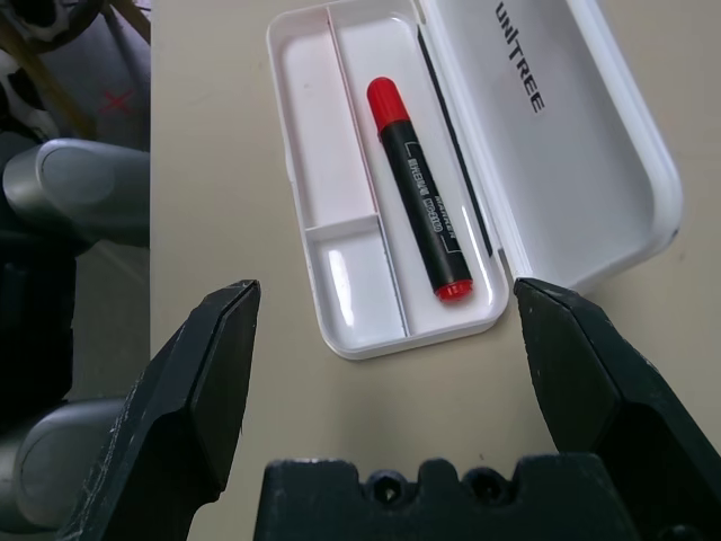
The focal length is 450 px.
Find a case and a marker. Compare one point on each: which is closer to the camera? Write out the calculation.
Case: pixel (301, 123), depth ≈ 24.7 cm
Marker: pixel (419, 193), depth ≈ 21.4 cm
Depths: 21.4 < 24.7
Closer to the camera: marker
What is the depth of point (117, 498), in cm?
6.2
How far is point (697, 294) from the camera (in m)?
0.203
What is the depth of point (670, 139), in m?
0.224
